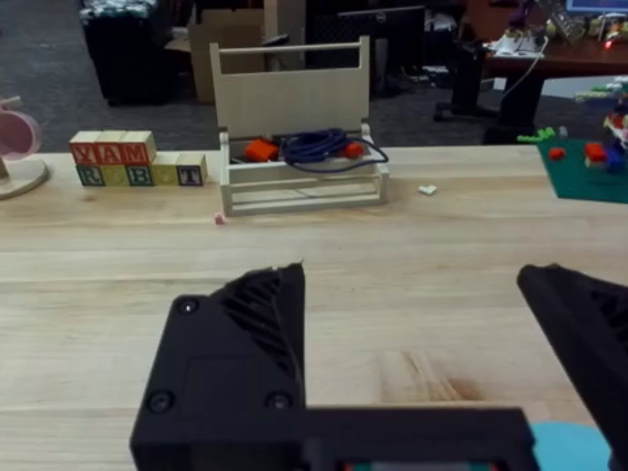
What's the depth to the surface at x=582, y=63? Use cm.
132.3 centimetres, roughly.
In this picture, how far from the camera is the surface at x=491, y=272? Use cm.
That's 45.1 centimetres.
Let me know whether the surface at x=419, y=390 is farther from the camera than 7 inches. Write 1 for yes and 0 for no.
1
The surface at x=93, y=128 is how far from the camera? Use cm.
291.9 centimetres.
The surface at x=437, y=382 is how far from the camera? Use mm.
The camera is 351 millimetres from the surface at x=437, y=382.
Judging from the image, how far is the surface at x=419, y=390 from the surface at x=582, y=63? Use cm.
Around 131.5 centimetres, point to point.
